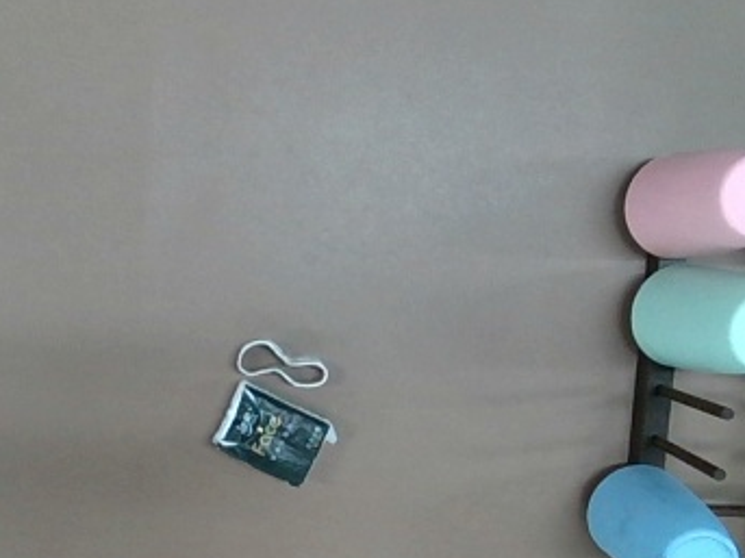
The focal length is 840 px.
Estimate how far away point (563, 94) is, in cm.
62.7
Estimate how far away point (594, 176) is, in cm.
63.5
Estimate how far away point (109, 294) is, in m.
0.642
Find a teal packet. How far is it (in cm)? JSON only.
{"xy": [268, 435], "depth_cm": 63.1}
